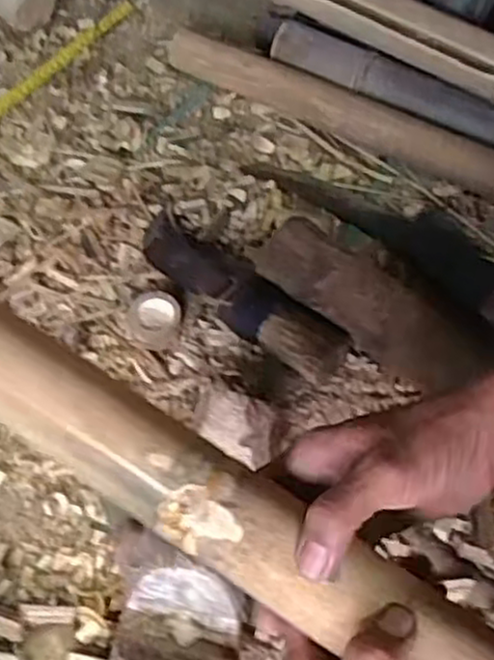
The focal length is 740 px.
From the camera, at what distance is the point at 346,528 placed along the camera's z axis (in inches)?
14.28

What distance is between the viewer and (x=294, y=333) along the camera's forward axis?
0.611 metres

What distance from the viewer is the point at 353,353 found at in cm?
64.3

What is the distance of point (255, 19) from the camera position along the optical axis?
0.839 meters

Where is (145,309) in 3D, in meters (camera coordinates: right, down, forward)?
(-0.089, -0.019, 0.648)

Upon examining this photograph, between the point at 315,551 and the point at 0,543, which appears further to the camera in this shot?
the point at 0,543

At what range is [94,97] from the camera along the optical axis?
2.629 ft

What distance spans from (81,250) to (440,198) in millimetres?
352

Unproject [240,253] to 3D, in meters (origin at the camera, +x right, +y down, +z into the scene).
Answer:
(-0.006, -0.074, 0.703)

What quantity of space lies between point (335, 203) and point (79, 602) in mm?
420

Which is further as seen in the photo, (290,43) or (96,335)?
(290,43)

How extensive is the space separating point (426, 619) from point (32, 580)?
31.3 cm

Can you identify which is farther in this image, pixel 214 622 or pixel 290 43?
pixel 290 43

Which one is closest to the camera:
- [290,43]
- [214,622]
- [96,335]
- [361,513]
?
[361,513]

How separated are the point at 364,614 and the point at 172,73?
0.621 m

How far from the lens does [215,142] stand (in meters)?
0.765

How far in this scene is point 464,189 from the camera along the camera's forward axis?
723mm

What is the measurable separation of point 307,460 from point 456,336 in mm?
235

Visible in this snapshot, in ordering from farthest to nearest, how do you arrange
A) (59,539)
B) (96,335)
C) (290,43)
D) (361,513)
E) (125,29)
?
(125,29)
(290,43)
(96,335)
(59,539)
(361,513)

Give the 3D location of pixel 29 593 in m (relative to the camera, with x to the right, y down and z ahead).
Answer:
(-0.159, 0.191, 0.550)

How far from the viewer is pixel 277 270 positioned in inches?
25.06

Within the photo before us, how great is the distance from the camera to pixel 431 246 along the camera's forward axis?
2.282 feet

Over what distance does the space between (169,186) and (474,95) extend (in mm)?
310
